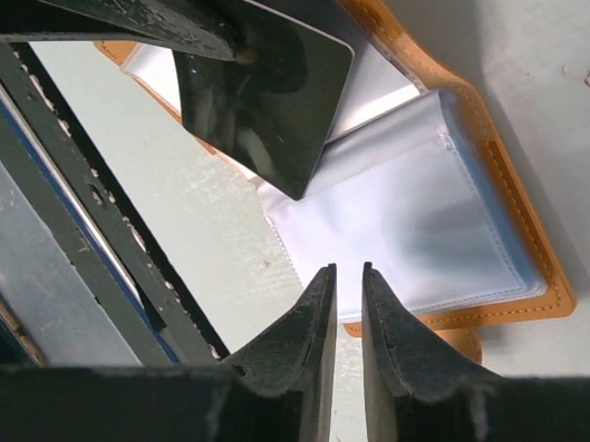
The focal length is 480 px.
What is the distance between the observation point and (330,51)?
116 mm

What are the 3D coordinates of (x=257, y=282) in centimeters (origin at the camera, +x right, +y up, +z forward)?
(-1.8, -3.1, 24.9)

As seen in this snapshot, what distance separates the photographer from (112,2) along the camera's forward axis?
0.384 feet

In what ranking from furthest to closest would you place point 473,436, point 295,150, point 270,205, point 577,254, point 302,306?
point 270,205, point 295,150, point 577,254, point 302,306, point 473,436

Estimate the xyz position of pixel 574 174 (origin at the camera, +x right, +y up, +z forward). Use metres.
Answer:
(0.076, 0.013, 0.121)

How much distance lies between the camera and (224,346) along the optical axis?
0.309 metres

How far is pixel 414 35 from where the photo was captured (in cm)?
13.3

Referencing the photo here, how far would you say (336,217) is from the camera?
16.7cm

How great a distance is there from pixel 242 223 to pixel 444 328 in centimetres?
10.7

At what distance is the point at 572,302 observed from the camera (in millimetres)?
135

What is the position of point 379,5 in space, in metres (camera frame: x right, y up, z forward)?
(0.020, 0.052, 0.113)

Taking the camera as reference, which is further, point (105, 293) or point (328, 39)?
point (105, 293)

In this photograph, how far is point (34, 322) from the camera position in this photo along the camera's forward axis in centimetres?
57.7

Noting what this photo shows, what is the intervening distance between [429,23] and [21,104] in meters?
0.283

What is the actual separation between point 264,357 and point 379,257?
8.9 cm

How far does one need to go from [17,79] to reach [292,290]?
0.216 metres

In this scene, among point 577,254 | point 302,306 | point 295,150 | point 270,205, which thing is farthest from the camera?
point 270,205

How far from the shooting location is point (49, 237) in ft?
1.314

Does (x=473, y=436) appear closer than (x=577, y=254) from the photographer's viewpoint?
Yes

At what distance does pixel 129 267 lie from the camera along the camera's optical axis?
13.25 inches

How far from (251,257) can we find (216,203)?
31 millimetres

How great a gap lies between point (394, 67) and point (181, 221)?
0.172 meters
